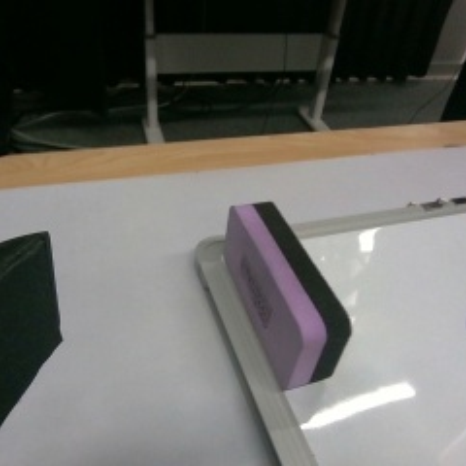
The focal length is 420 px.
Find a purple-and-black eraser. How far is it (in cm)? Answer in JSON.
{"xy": [296, 311], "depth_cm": 20.4}
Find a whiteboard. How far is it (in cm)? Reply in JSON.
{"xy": [418, 402], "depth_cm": 22.7}
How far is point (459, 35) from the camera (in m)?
2.45
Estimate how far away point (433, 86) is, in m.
2.61
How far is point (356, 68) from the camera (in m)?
2.40
